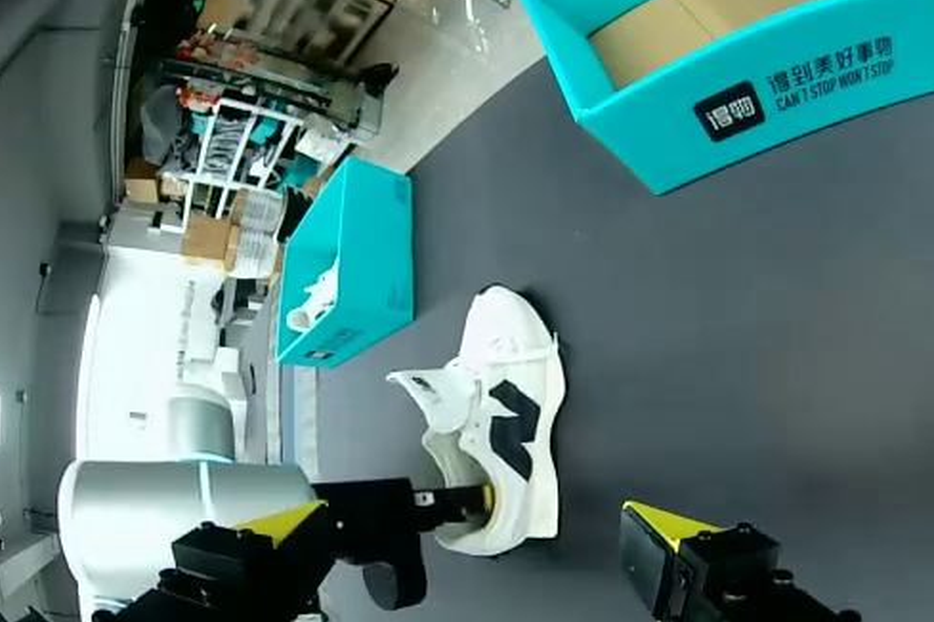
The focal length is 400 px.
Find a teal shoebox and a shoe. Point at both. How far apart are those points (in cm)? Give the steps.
Teal shoebox: at (356, 228), depth ≈ 60.3 cm
Shoe: at (491, 403), depth ≈ 39.1 cm
Offset across the image ≈ 33.3 cm
Depth offset = 60.3 − 39.1 = 21.2 cm
Total distance = √(offset across the image² + depth offset²) = √(33.3² + 21.2²) = 39.5 cm
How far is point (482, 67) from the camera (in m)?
1.914
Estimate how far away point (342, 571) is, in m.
0.813
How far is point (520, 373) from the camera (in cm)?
40.7
